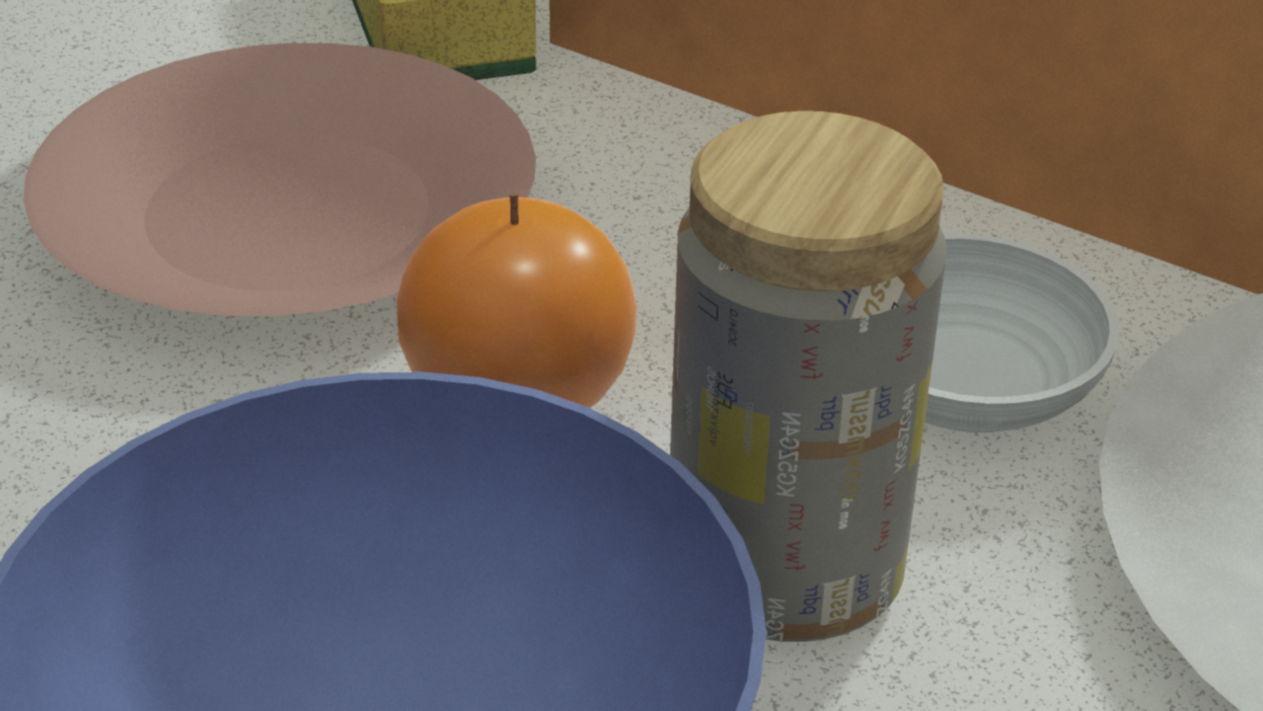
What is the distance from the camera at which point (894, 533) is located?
54.8 cm

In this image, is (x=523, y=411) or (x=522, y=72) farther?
(x=522, y=72)

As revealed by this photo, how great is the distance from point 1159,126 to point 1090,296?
74 millimetres

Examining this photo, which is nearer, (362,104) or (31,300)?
(31,300)

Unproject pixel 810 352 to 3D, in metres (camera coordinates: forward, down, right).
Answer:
(0.496, -0.001, 0.043)

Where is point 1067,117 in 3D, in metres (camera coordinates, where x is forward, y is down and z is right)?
(0.704, -0.081, 0.148)

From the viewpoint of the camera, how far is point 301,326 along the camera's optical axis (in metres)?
0.674

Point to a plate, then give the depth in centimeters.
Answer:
(270,176), 73.7 centimeters

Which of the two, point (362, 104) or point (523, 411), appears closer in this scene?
point (523, 411)

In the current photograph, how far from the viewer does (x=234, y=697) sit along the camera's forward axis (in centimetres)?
53.4

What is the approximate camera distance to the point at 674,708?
0.508 metres

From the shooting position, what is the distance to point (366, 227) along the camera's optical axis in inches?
28.05

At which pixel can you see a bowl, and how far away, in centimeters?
(1014, 336), 66.7 centimeters

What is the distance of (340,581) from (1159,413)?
25.0 cm

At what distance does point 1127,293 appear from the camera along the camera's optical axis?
27.37 inches

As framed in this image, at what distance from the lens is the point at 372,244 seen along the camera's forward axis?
70.4 cm

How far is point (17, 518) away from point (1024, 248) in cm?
32.3

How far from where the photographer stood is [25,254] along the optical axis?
704mm

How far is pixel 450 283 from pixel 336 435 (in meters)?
0.066
